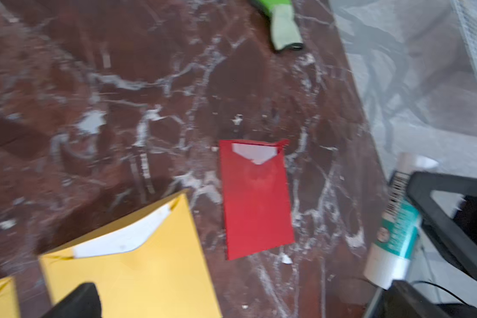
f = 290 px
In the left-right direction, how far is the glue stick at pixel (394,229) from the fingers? Right 10 cm.
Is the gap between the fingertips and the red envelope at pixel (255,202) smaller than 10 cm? No.
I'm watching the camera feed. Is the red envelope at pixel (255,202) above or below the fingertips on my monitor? Above.
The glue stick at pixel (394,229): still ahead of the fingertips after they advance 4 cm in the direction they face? Yes.
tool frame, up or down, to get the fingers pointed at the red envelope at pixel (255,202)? Down.
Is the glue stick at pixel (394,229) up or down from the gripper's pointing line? Down.
